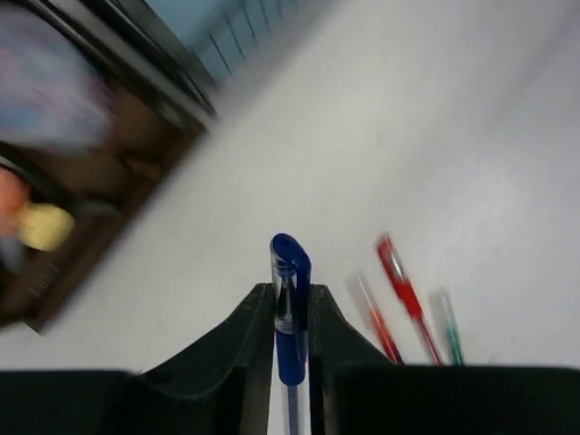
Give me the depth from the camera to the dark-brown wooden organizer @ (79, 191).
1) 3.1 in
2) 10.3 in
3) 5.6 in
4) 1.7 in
2
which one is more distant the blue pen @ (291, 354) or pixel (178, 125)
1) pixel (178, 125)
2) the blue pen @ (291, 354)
1
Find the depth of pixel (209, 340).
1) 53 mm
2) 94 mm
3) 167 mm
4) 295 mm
2
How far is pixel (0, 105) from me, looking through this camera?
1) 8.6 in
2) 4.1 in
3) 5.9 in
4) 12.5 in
1
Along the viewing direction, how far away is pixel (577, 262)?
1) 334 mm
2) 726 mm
1
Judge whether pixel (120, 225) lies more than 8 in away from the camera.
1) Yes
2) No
1
